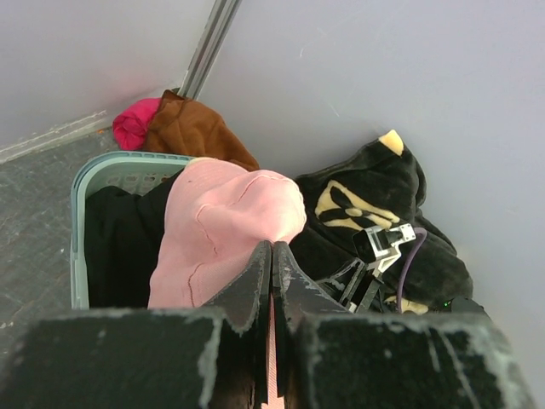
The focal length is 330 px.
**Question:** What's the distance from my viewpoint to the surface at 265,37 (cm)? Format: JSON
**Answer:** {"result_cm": 60.2}

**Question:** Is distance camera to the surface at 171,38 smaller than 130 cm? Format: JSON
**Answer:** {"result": true}

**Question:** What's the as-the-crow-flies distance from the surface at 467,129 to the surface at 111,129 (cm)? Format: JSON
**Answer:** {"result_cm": 60.0}

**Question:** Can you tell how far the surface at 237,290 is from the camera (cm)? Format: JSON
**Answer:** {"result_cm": 9.0}

